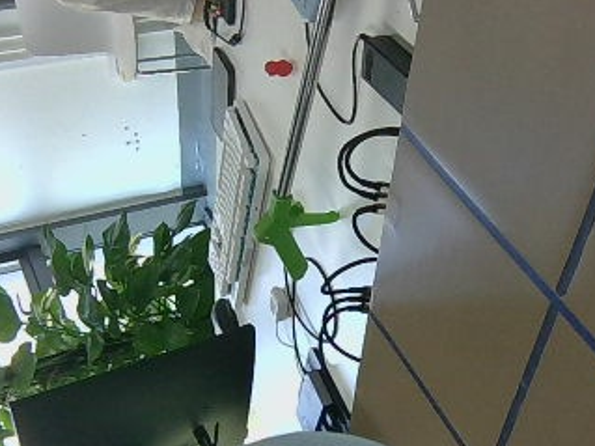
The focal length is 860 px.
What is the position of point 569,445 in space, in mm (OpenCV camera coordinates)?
(213, 174, 652)

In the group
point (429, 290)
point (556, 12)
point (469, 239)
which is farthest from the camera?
point (429, 290)

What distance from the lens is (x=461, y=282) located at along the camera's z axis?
0.75 m

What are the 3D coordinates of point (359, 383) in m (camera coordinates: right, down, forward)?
(0.074, 0.193, 1.023)

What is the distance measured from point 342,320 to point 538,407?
475 millimetres

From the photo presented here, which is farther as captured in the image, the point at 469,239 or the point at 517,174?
the point at 469,239

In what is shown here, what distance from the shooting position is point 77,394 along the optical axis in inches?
41.93

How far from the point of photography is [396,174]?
0.82m

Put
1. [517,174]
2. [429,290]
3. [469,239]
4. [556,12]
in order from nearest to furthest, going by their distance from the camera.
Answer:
1. [556,12]
2. [517,174]
3. [469,239]
4. [429,290]

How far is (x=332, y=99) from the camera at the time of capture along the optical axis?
1.07m

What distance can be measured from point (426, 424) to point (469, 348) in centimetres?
15.8

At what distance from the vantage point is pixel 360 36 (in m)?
0.94

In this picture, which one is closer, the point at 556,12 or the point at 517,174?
the point at 556,12

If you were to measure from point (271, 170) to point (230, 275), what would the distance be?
29.3 cm

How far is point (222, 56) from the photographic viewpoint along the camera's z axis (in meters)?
1.41

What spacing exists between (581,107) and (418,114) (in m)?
0.21

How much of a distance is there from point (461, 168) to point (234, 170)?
734mm

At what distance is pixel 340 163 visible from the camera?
2.973ft

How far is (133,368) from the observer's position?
108.1 cm

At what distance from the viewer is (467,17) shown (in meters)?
0.66

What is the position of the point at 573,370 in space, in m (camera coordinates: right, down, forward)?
(0.206, 0.110, 0.627)

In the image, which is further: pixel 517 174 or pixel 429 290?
pixel 429 290

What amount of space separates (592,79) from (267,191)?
0.86 metres
